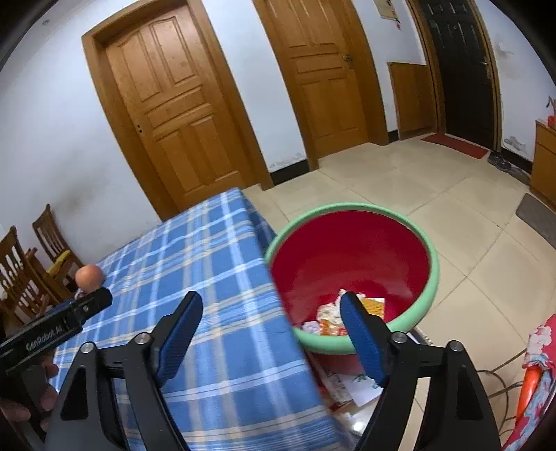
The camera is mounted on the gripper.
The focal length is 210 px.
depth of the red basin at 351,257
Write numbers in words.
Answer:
Thirty-nine centimetres
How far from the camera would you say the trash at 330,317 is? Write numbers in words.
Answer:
Forty-two centimetres
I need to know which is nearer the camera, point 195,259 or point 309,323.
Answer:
Point 195,259
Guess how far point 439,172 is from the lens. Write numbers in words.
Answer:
One hundred twenty-four centimetres
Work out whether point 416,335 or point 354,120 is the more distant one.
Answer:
Point 354,120
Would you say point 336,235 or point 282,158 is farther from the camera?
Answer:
Point 282,158
